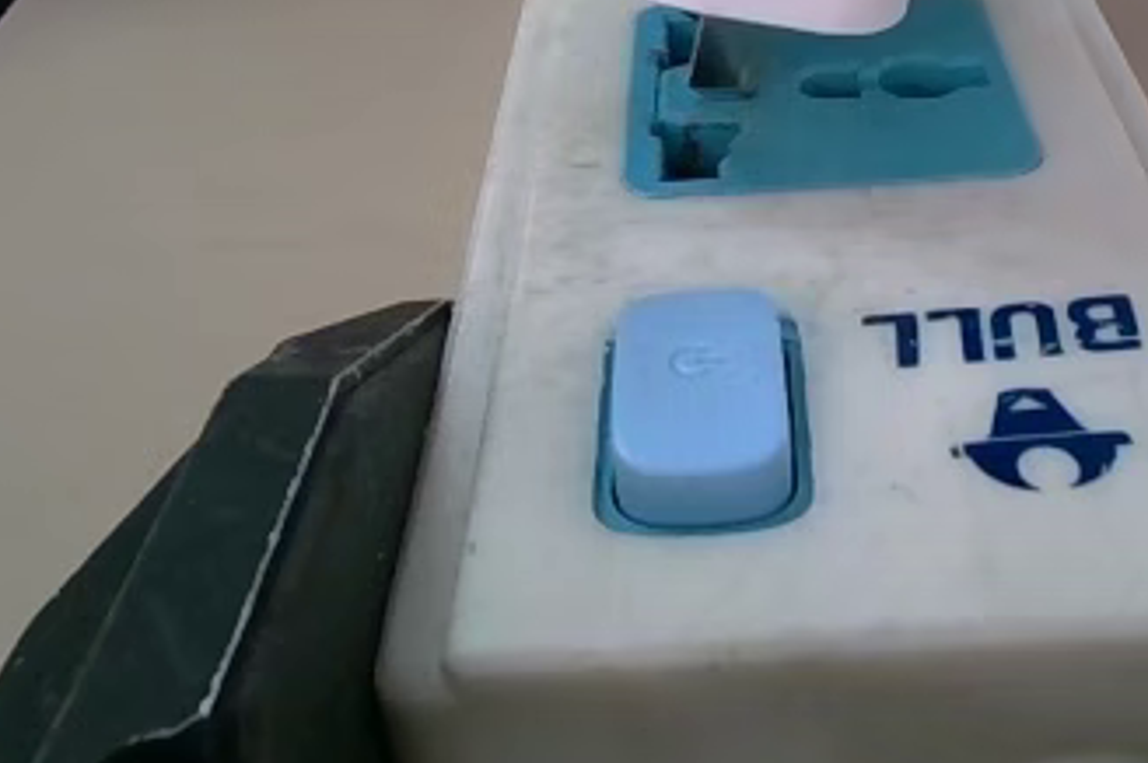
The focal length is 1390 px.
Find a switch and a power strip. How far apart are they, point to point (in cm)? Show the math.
Switch: at (701, 453), depth ~ 7.8 cm
Power strip: at (1065, 589), depth ~ 7.2 cm
Gap in the image plane ~ 2.0 cm
Depth gap = 7.8 - 7.2 = 0.6 cm
Total distance = sqrt(gap in the image plane**2 + depth gap**2) = sqrt(2.0**2 + 0.6**2) = 2.1 cm
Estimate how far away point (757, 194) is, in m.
0.10
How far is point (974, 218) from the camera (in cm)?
9.9
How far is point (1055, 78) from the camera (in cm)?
11.6
